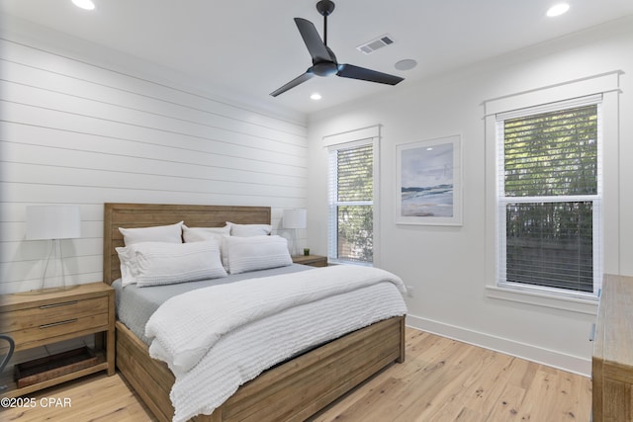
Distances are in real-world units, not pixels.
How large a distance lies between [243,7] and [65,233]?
7.37 feet

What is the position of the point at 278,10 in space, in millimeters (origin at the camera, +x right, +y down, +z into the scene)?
(-292, -1540, 2525)

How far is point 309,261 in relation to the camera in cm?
443

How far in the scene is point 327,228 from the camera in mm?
4758

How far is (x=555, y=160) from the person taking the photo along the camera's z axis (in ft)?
9.72

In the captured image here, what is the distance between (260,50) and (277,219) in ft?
7.40

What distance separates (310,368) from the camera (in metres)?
2.11

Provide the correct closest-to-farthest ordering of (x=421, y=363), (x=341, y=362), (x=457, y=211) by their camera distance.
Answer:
(x=341, y=362)
(x=421, y=363)
(x=457, y=211)

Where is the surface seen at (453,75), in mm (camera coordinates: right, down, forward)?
(1468, -1452, 3529)

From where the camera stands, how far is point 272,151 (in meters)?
4.62

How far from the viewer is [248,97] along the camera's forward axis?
427cm

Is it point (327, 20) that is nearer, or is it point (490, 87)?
point (327, 20)

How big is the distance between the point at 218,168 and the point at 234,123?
25.5 inches

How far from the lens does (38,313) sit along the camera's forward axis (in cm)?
239

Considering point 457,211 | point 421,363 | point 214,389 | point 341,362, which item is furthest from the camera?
point 457,211

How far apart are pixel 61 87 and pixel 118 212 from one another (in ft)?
3.91

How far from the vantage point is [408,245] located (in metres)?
3.89

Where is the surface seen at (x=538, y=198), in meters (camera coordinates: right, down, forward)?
(2.05, -0.12, 3.04)

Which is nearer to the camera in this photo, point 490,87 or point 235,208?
point 490,87

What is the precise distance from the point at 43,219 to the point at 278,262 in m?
2.03

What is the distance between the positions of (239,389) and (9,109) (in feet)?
9.35

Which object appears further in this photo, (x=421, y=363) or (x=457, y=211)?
(x=457, y=211)

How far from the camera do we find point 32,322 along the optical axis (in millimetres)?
2371
